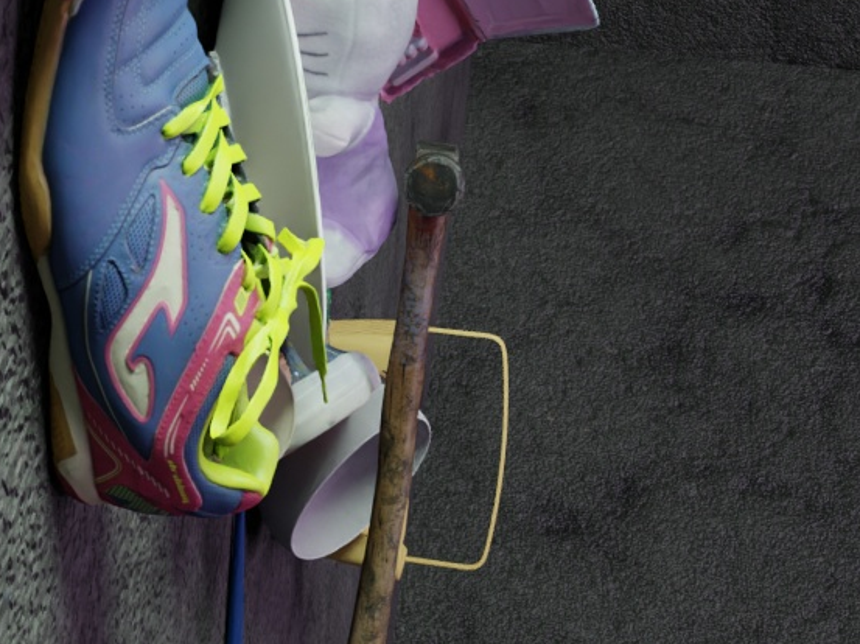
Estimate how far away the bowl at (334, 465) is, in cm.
99.7
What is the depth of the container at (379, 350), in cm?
111.2
